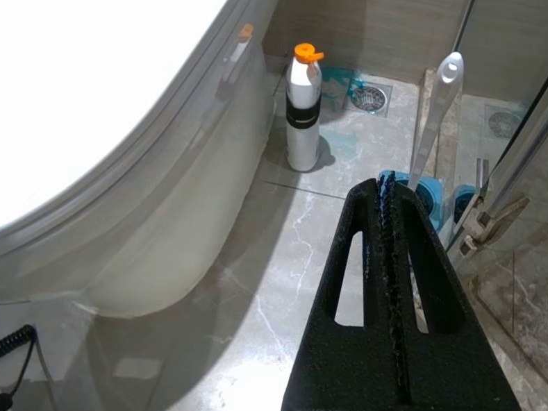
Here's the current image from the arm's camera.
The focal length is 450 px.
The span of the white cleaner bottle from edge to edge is 2 inches.
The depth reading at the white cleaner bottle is 28 inches.
